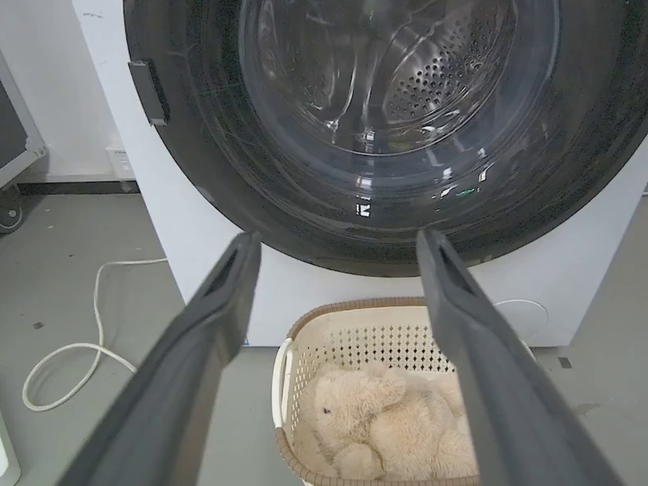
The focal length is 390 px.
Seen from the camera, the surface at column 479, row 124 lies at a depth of 17.0 inches.
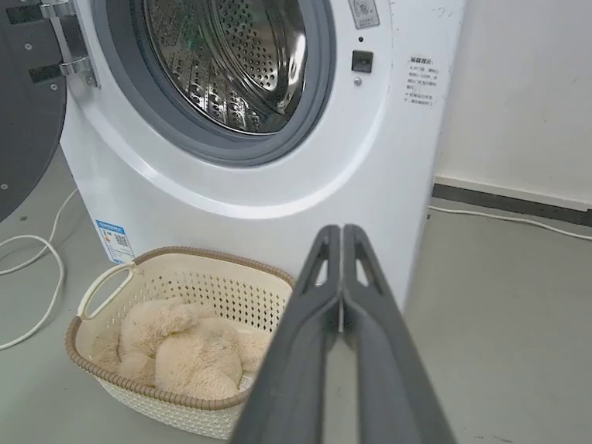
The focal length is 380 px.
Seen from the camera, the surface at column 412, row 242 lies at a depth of 19.3 inches.
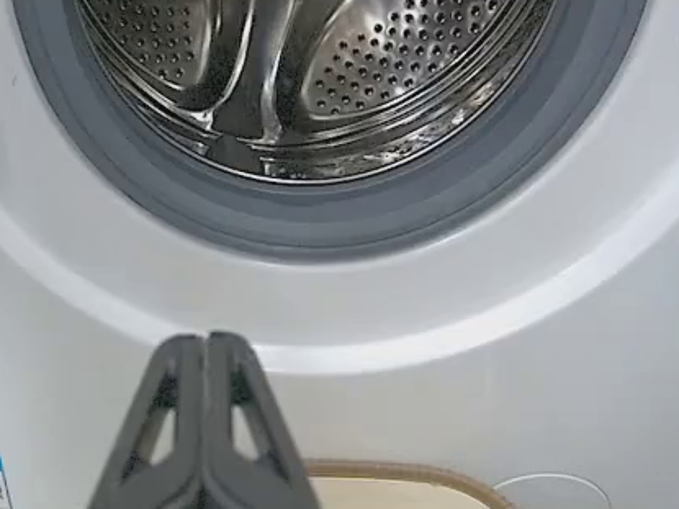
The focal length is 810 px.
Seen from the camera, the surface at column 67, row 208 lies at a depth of 19.4 inches.
